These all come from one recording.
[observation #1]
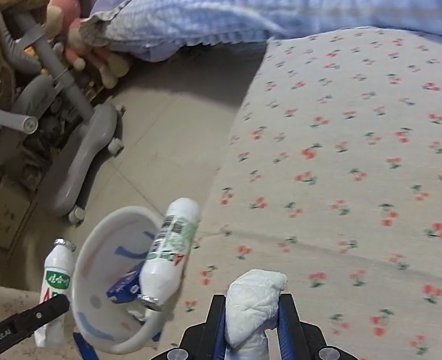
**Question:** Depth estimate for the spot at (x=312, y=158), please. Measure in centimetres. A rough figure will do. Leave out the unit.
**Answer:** 23

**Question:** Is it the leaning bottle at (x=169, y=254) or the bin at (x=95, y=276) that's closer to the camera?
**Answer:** leaning bottle

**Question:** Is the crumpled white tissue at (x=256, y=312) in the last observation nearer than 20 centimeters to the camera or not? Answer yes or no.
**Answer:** Yes.

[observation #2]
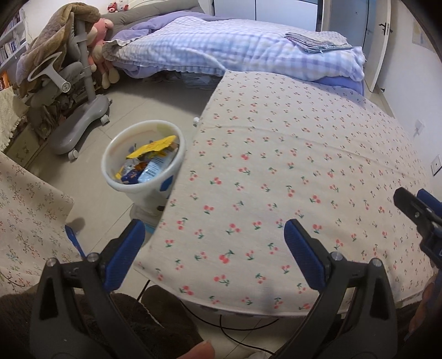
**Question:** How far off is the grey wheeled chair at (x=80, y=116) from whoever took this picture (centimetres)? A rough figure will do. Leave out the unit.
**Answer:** 86

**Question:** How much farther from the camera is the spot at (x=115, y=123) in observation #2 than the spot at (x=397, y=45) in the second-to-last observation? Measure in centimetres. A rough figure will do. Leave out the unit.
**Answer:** 66

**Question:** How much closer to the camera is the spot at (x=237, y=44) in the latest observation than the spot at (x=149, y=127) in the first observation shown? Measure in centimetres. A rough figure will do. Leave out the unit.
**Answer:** 56

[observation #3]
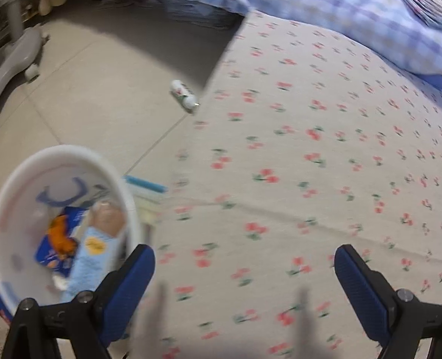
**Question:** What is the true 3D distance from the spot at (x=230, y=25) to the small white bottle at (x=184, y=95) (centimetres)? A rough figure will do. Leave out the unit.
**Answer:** 41

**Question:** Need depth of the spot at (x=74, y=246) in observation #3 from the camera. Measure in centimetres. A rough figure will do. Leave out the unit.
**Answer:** 22

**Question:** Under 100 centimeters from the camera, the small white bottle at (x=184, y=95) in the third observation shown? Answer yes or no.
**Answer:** Yes.

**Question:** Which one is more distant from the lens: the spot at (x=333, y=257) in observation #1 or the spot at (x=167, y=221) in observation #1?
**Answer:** spot at (x=167, y=221) in observation #1

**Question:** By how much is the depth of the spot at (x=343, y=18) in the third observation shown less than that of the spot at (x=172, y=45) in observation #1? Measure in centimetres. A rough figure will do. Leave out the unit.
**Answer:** 65

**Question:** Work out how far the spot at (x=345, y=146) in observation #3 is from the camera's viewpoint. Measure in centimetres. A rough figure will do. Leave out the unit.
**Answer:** 20

